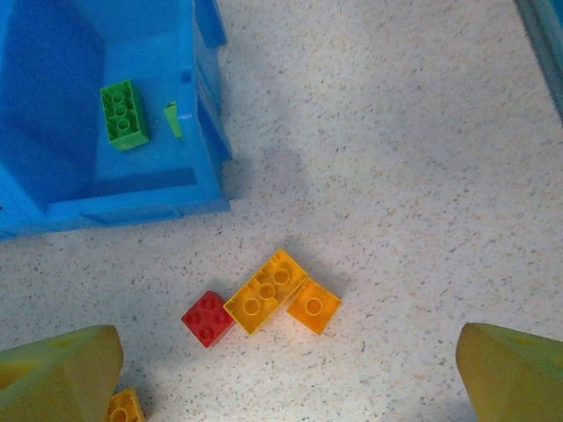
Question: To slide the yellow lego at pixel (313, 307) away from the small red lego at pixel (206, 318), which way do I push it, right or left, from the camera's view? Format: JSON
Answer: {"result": "right"}

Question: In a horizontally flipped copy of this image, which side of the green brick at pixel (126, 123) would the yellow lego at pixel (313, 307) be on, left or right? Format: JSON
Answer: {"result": "left"}

